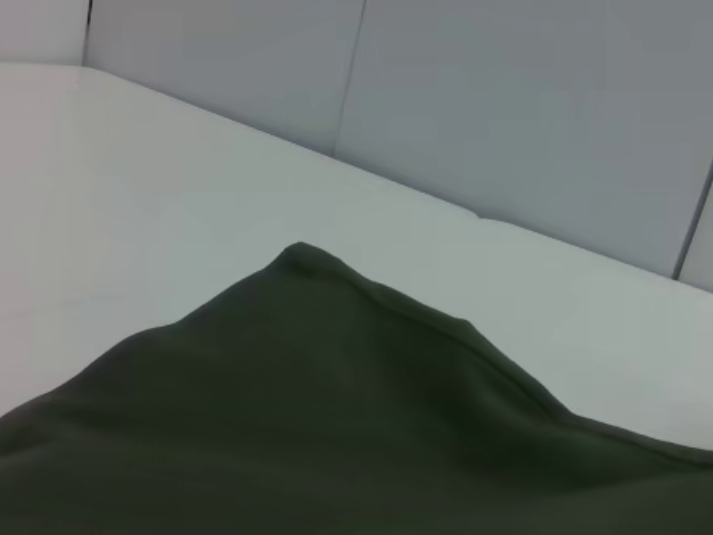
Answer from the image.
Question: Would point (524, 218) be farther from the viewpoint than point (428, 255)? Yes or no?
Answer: Yes.

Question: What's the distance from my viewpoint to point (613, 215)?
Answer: 89.7 centimetres.

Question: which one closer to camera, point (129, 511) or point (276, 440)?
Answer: Point (129, 511).

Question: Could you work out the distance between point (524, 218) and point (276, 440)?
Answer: 57.0 centimetres.

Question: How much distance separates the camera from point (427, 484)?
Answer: 41.7 centimetres.

